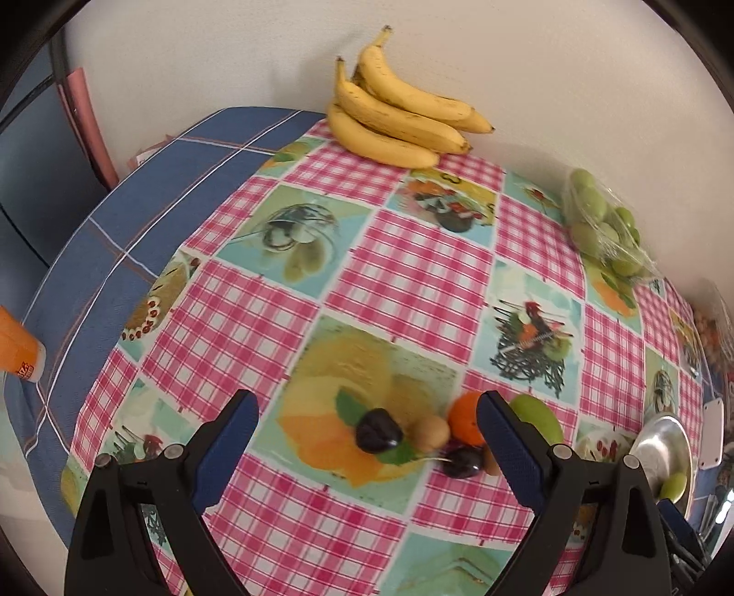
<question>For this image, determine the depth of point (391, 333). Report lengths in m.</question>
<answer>approx. 0.215 meters</answer>
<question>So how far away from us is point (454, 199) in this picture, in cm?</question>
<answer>approx. 29.7 centimeters</answer>
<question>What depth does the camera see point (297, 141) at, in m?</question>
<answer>approx. 0.343 meters</answer>
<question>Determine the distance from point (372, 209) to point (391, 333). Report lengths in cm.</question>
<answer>approx. 13.6 centimeters</answer>
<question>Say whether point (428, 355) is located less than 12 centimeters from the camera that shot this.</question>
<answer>no</answer>
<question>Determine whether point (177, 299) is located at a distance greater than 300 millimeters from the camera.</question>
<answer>no</answer>
